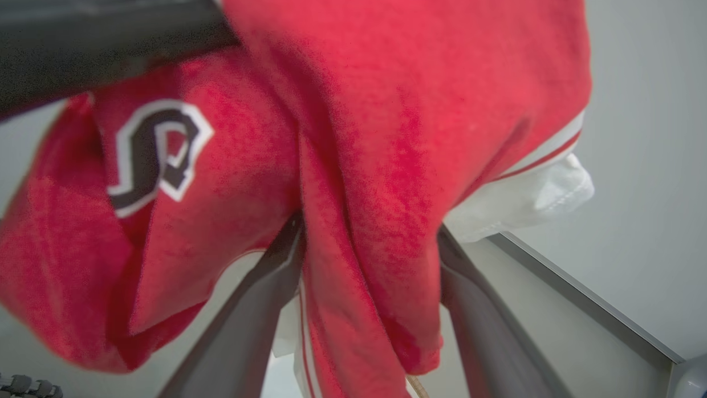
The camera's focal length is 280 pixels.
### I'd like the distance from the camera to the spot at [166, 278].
3.4 in

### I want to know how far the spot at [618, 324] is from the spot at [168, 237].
30.5 in

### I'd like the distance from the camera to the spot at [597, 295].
21.4 in

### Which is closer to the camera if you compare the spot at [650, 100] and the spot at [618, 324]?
the spot at [650, 100]

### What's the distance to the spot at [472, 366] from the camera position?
2.6 in

